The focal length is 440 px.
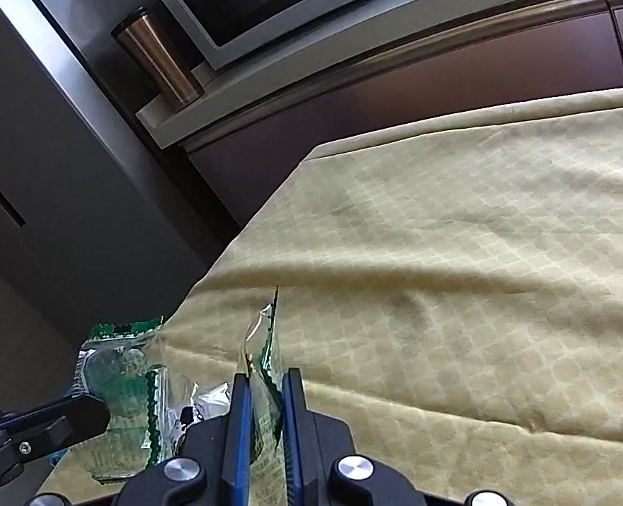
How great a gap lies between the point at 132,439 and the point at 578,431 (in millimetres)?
188

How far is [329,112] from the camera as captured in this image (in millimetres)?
609

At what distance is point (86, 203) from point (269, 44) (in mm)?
486

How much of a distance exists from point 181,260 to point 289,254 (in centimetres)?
56.4

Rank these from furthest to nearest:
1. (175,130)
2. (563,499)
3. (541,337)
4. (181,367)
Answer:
(175,130) → (181,367) → (541,337) → (563,499)

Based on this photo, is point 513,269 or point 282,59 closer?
point 513,269

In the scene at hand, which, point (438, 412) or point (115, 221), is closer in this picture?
point (438, 412)

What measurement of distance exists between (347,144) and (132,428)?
32.7cm

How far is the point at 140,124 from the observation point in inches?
28.74

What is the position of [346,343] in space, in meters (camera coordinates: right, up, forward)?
(0.019, -0.048, 0.227)

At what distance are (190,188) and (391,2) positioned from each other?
0.51m

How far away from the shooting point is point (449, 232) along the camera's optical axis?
0.827 feet

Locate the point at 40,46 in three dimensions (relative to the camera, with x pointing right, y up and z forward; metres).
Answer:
(-0.444, 0.363, 0.572)

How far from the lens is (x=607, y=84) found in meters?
0.43

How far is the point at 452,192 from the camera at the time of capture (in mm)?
279

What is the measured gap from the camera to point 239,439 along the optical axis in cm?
8.6

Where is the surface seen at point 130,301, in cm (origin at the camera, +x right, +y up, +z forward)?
(-44.8, -11.7, 101.1)

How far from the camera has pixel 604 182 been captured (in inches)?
8.27

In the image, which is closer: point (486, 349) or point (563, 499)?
point (563, 499)

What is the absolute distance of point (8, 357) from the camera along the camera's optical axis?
121.3 centimetres

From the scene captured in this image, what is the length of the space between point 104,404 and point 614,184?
0.945ft

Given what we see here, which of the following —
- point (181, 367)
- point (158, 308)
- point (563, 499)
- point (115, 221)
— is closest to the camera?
point (563, 499)

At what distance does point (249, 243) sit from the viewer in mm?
364
